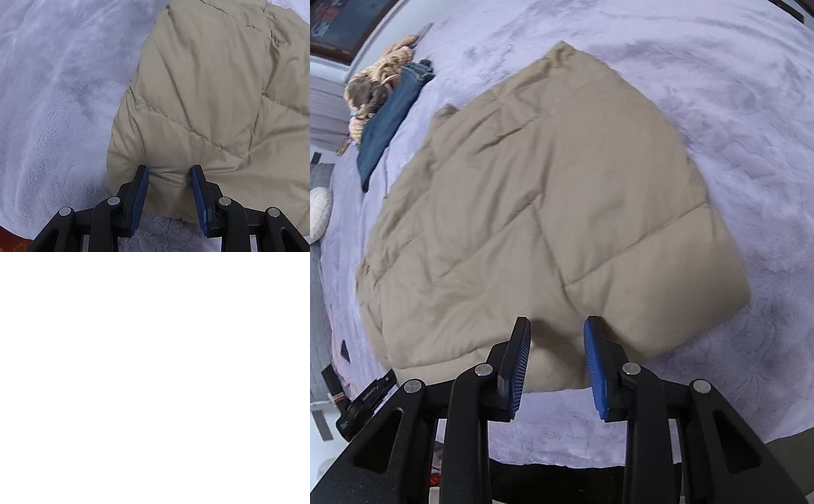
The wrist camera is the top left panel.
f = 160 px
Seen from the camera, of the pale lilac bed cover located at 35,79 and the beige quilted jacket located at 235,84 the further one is the pale lilac bed cover.
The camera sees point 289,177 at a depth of 9.5 cm.
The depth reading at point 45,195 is 11.8 cm.
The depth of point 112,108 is 15.4 cm.
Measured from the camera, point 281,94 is 10.6 cm away.
